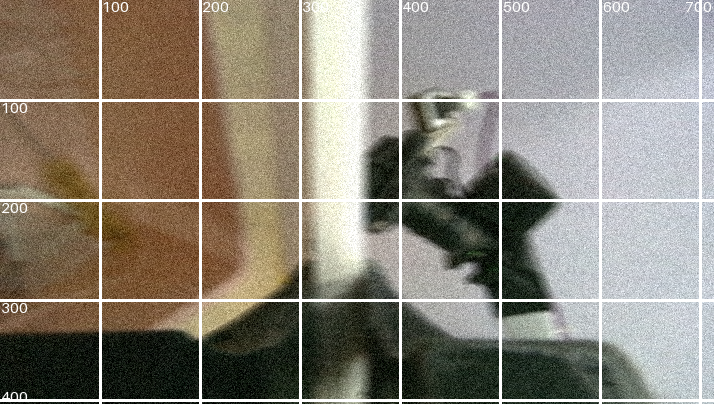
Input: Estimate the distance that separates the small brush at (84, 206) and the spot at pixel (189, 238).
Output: 87 mm
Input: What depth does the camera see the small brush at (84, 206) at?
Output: 306 mm
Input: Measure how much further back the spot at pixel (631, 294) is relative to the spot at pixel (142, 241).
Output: 357 mm
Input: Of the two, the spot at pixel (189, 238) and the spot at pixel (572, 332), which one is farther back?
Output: The spot at pixel (572, 332)
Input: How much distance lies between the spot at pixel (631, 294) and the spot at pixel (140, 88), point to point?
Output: 869 mm
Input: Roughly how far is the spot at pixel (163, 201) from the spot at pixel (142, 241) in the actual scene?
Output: 47 mm
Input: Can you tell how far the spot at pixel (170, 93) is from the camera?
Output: 313 mm
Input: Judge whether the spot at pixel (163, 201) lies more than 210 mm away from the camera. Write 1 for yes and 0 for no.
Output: 1
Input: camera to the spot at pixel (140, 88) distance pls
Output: 320 mm
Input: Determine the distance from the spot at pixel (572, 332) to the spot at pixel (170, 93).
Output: 823 mm
